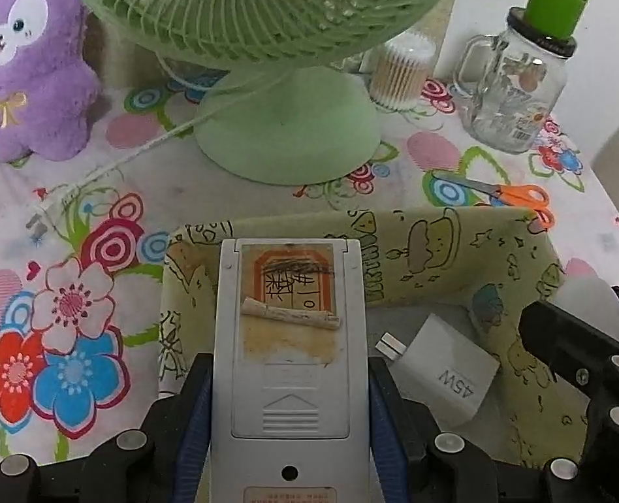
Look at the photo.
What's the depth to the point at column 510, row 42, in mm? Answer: 299
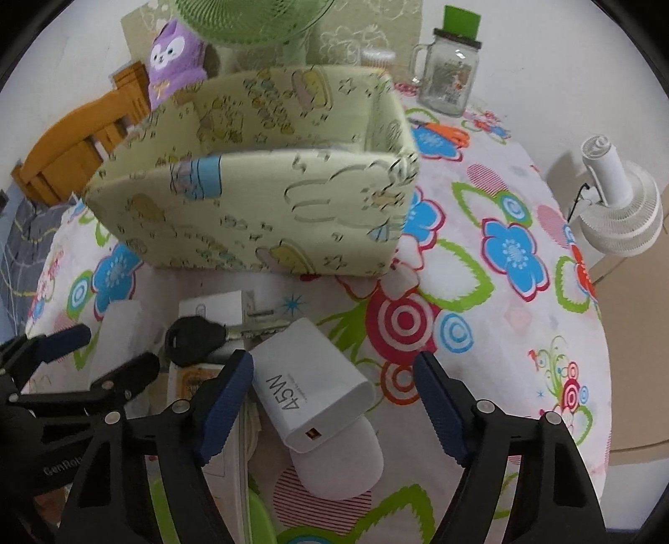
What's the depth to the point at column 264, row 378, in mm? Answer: 115
